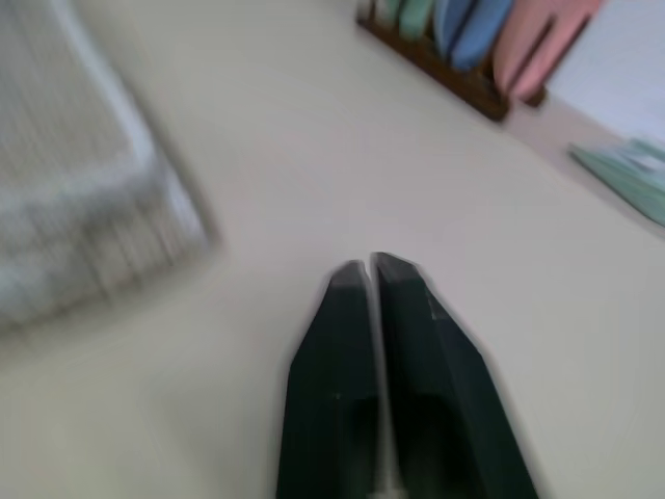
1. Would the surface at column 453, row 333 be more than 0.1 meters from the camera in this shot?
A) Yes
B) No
B
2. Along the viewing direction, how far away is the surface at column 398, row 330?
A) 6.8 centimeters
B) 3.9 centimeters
A
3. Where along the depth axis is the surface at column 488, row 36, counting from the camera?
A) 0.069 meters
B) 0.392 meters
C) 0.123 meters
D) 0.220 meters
B
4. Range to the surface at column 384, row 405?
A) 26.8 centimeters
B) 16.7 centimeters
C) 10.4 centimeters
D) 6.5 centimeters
D
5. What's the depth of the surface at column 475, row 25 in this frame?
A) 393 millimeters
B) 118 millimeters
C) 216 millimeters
A
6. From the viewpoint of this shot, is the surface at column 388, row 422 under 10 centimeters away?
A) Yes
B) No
A
